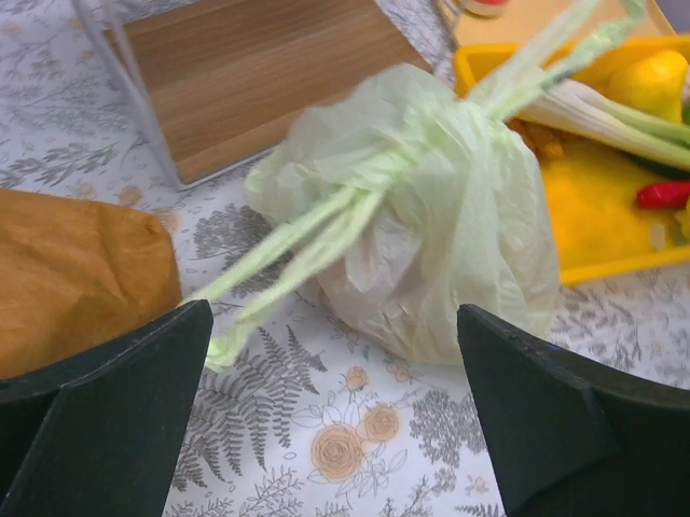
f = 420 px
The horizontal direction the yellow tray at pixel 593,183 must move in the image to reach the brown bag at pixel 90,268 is left.
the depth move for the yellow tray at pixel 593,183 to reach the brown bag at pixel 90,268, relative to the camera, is closer
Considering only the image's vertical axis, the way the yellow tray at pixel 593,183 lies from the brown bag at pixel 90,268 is up.
